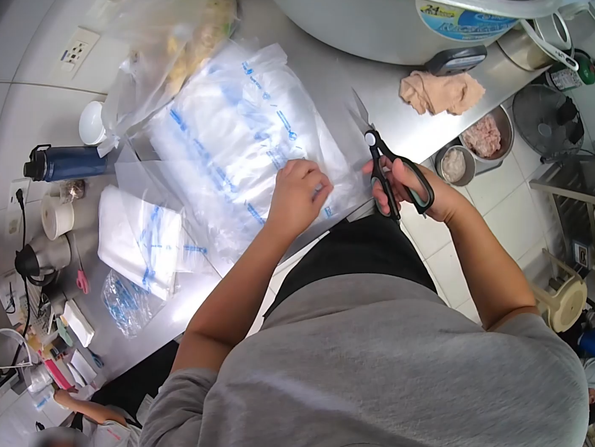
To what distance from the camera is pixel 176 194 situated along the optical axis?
502mm

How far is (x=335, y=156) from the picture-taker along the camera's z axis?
42.1 cm

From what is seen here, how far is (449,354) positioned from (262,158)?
1.342 feet

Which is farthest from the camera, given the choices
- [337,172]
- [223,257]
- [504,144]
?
[504,144]

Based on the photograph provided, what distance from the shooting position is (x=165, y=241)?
0.521m

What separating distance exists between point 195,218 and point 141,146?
22.7 centimetres

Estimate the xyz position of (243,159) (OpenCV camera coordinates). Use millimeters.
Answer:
(-98, -117, 459)

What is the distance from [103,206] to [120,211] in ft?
0.281

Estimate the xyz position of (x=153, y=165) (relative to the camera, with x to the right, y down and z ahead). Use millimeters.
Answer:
(-318, -131, 502)

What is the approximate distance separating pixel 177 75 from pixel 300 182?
313 mm

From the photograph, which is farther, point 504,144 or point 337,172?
point 504,144

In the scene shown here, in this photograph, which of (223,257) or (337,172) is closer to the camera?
(337,172)

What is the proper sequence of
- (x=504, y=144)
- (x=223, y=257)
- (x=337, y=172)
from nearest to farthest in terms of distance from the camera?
1. (x=337, y=172)
2. (x=223, y=257)
3. (x=504, y=144)

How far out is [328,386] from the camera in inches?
6.01

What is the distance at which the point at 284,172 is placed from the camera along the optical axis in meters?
0.412

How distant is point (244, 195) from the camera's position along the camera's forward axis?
1.564 ft

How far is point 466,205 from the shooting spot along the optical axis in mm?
299

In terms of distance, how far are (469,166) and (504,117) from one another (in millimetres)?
349

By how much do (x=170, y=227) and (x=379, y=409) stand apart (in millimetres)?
519

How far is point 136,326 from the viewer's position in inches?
24.31

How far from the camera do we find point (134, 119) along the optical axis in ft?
1.134

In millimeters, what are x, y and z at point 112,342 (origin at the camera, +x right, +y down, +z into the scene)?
(-1031, 638, 1053)
